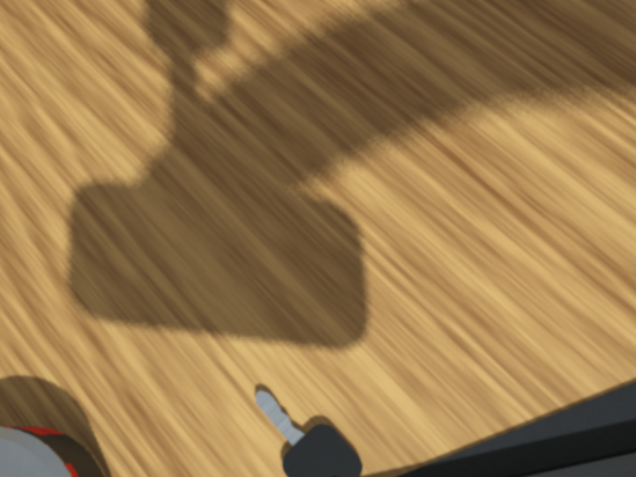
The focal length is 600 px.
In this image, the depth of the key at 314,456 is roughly 243 millimetres.
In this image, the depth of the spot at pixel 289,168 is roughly 289 millimetres.
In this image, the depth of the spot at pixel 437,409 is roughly 248 millimetres.
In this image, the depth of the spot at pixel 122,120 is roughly 309 millimetres.
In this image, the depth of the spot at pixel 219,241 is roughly 282 millimetres.
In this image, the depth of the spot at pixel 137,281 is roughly 281 millimetres.
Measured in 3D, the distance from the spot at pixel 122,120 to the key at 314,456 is 191 millimetres.
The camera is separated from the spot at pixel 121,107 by 311 millimetres.
